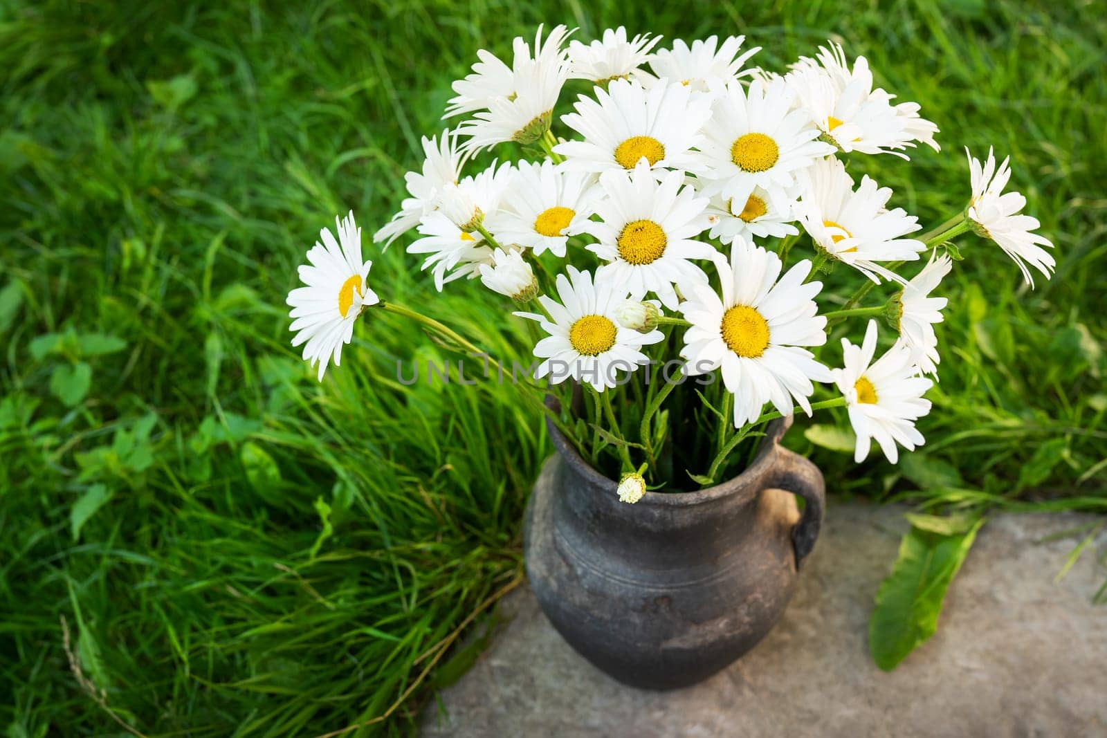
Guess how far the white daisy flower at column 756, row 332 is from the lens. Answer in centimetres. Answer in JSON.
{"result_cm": 59.8}

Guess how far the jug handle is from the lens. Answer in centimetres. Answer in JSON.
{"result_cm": 75.4}

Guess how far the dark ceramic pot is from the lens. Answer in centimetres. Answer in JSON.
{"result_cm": 76.0}

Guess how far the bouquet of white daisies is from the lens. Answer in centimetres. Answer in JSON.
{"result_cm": 60.1}

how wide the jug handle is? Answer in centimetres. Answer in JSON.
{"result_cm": 3.0}

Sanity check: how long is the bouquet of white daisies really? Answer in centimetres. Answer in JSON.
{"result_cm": 32.2}

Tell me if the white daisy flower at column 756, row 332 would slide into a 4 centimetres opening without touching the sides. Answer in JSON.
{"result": false}

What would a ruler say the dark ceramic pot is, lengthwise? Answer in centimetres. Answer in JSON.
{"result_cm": 16.1}

